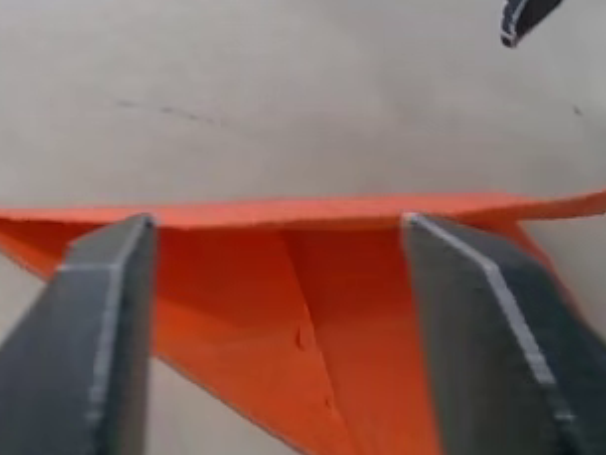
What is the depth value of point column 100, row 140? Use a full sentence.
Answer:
The distance between the lens and point column 100, row 140 is 7.9 inches.
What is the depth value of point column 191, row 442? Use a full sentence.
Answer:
The distance between the lens and point column 191, row 442 is 6.0 inches.
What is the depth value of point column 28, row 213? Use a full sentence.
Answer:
The distance between the lens and point column 28, row 213 is 6.7 inches.
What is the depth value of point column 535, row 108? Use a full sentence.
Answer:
The distance between the lens and point column 535, row 108 is 11.2 inches.
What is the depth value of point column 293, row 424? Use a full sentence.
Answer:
The distance between the lens and point column 293, row 424 is 6.3 inches.
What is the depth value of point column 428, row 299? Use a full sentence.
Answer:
The distance between the lens and point column 428, row 299 is 3.7 inches.
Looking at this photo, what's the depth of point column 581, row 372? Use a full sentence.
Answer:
Along the camera's viewing axis, point column 581, row 372 is 2.7 inches out.
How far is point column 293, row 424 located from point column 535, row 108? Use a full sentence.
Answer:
The direct distance between point column 293, row 424 and point column 535, row 108 works out to 6.7 inches.
